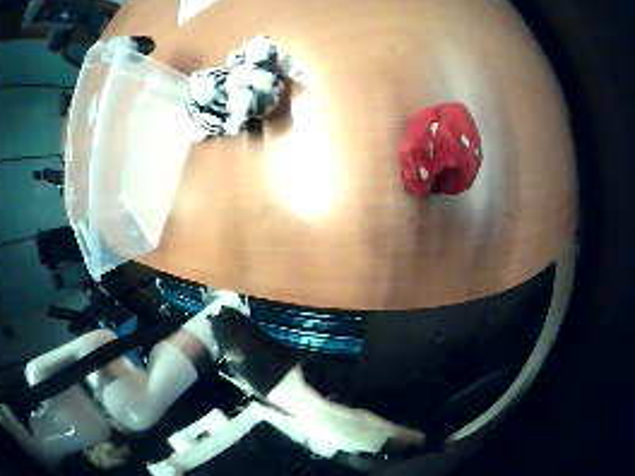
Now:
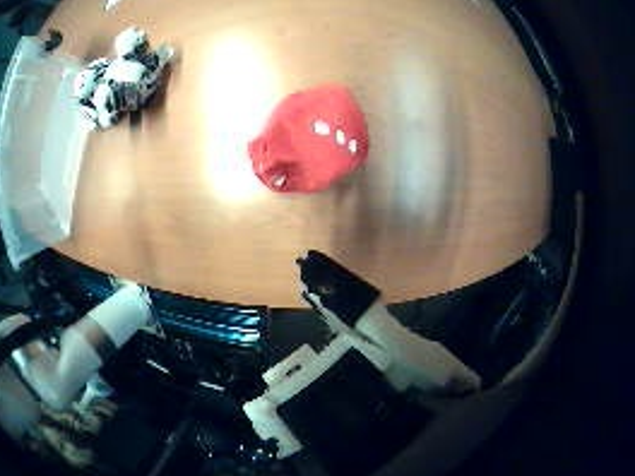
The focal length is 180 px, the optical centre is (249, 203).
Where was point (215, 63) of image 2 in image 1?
[339, 77]
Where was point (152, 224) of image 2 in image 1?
[274, 233]
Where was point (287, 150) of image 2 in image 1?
[447, 160]
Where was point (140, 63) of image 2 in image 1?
[270, 72]
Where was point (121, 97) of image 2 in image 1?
[262, 103]
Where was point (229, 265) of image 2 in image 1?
[357, 270]
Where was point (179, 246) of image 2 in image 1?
[304, 254]
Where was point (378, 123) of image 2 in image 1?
[475, 134]
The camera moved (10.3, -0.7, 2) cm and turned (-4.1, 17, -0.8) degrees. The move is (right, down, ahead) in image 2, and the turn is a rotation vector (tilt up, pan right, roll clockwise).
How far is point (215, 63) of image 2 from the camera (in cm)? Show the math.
Same point in image 1: (339, 77)
Lens distortion: too large to triangulate
Depth ≈ 18.5 cm
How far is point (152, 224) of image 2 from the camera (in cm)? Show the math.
Same point in image 1: (274, 233)
Lens distortion: too large to triangulate
Depth ≈ 25.4 cm
